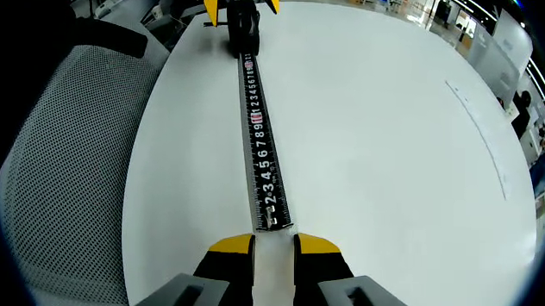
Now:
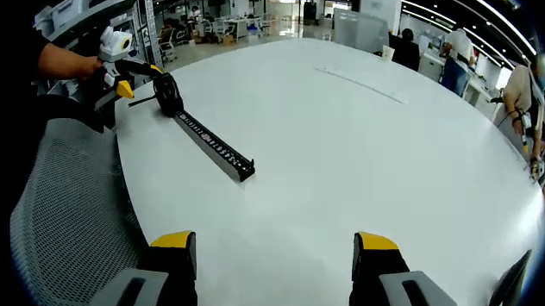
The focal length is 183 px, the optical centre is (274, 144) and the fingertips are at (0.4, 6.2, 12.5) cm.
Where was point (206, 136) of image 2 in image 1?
[257, 115]
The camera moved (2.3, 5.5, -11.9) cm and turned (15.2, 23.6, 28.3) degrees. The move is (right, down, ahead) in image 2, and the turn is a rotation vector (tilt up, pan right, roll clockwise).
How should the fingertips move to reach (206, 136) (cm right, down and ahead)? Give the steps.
Match in image 1: (257, 115)
Lens distortion: small
Without the rotation = (257, 115) rotated by (-15.2, -23.6, -28.3) degrees = (174, 196)
Parallax in y = 196 - 136 = 60 px
Pixels from centre = 196 - 144 = 52 px
Depth = (focal length × move down - pixels from centre × move ahead) / parallax = (183 × 5.5 - 52 × (-11.9)) / 60 = (1006.5 - (-618.8)) / 60 = 1625.3 / 60 = 27.1 cm
Right of the camera ≈ -10.6 cm
Down from the camera ≈ -1.2 cm
From the fingertips = (right, down, depth) - fingertips = (-10.6, -1.2, 27.1) - (0.4, 6.2, 12.5) = (-11.0, -7.4, 14.6) cm
Between the fingers? no
